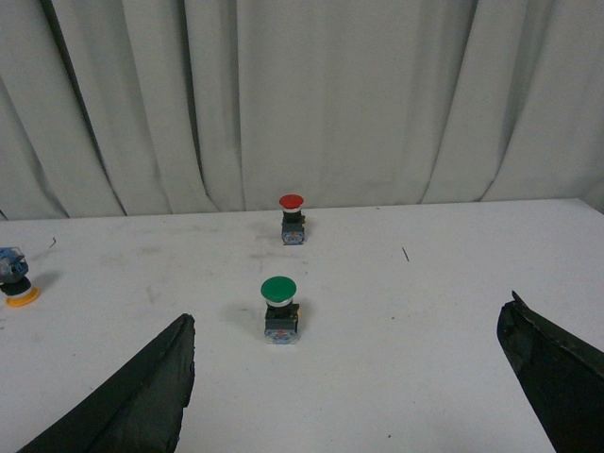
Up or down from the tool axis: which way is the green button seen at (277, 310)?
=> Move down.
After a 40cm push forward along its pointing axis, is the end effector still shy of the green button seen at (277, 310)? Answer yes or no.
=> No.
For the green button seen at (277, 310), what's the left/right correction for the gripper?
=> Roughly 1.4in left.
